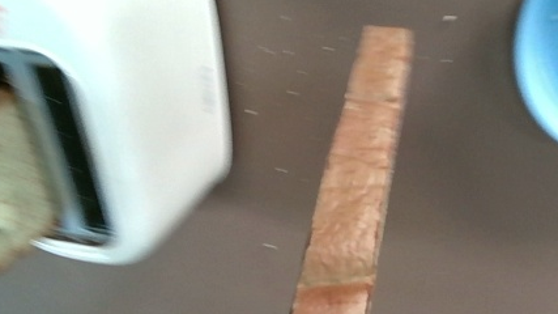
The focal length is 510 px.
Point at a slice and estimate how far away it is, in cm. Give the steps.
Pixel: (346, 234)
Edges: (312, 230), (380, 240)
Span in pixels = sqrt((380 - 312)**2 + (240 - 230)**2) = 69 px
Actual span ~ 1.8 cm
Depth = focal length * actual span / span in pixels = 510 * 1.8 / 69 = 13.3 cm
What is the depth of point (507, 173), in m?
0.462
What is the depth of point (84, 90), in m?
0.309
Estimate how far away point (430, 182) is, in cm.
48.4
